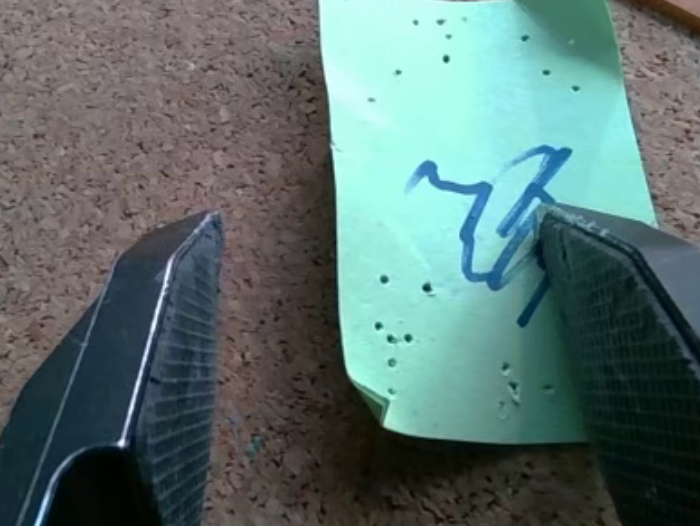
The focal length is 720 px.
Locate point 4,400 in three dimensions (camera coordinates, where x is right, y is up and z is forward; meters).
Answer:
(-0.049, -0.019, 0.098)

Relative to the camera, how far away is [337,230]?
4.24 inches

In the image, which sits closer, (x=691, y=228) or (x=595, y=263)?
(x=595, y=263)

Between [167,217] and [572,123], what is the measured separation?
0.068 meters

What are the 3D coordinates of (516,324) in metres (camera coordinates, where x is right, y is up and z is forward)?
(0.023, -0.008, 0.104)

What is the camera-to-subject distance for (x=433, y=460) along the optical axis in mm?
97

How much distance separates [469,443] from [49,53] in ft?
0.319

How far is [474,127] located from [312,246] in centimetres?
3.5

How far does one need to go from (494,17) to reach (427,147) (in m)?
0.031

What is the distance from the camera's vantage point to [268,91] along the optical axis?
0.121 m

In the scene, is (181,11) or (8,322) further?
(181,11)

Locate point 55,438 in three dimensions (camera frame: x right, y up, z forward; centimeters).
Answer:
(-2.6, -1.6, 6.2)

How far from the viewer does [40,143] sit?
0.378ft

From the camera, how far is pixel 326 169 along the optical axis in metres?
0.115

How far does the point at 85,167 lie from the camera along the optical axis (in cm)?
11.4

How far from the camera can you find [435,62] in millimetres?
124

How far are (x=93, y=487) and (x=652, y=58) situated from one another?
11.2 cm

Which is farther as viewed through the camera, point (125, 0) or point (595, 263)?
point (125, 0)

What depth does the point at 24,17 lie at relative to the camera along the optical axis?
4.98 inches

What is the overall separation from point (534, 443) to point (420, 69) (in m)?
0.064

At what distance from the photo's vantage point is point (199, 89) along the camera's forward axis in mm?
120
